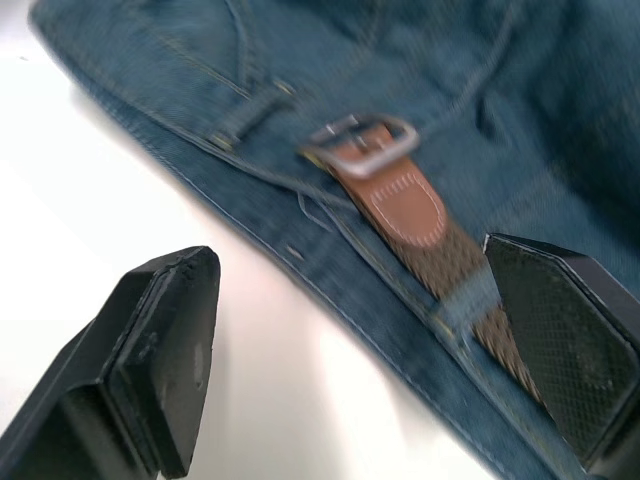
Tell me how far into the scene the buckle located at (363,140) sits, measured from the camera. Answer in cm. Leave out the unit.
13.7
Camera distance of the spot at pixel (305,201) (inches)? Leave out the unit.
5.4
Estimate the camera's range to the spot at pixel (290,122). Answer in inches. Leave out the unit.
5.9
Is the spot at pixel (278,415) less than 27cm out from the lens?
Yes.
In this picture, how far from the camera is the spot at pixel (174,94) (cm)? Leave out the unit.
14.6
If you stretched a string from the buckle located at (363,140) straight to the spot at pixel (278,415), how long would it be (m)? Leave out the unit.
0.094
